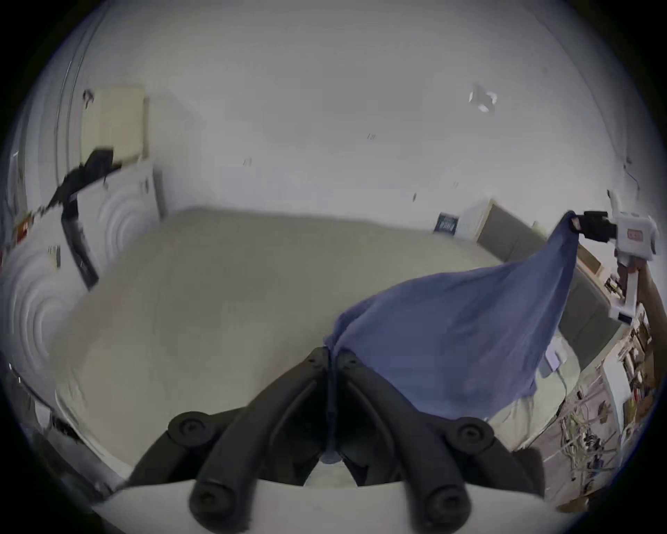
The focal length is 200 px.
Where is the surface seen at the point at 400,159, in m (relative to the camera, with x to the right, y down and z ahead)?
(0.360, -0.593, 0.929)

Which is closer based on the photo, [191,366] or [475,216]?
[191,366]

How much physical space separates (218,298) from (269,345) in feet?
0.67

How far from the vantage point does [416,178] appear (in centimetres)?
99.7

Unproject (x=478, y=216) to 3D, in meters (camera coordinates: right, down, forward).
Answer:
(1.048, -0.376, 1.144)

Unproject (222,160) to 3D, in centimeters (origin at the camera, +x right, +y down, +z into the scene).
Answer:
(-60.3, -58.3, 85.1)

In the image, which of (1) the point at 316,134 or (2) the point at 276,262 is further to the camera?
(1) the point at 316,134

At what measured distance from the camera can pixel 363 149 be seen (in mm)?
894

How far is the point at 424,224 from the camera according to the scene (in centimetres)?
117.0

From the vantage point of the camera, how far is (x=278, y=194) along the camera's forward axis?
100.3 cm

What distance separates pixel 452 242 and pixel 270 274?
104.7cm

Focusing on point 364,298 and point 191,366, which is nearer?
point 191,366

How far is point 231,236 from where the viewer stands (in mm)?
737

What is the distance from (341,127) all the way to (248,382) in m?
1.07

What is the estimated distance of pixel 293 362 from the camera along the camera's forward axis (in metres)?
0.37

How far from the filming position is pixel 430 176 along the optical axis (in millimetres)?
988

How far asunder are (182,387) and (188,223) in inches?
31.10

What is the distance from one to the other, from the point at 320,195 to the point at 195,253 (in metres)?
0.69

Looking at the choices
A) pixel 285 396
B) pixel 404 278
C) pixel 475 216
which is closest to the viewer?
pixel 285 396

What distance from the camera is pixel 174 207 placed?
0.95 meters

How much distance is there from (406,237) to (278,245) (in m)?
0.64

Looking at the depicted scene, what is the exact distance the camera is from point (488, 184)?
1.00 meters

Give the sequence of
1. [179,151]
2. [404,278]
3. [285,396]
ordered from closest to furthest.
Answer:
[285,396], [404,278], [179,151]
